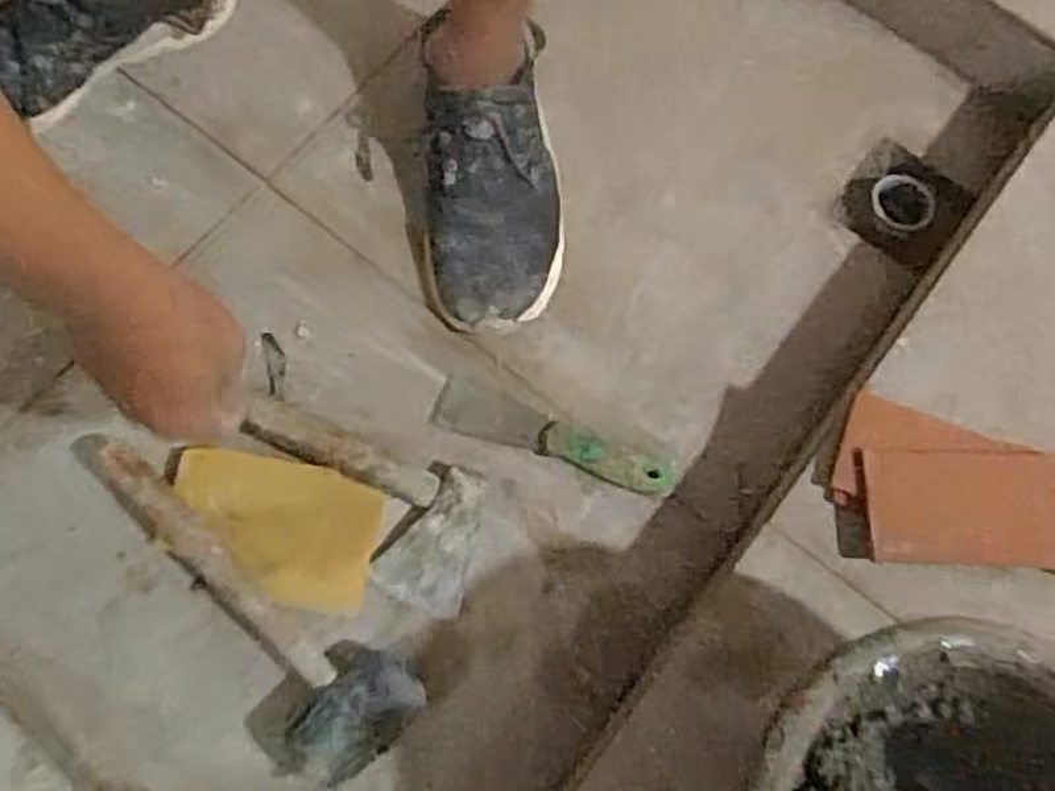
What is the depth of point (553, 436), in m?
0.705
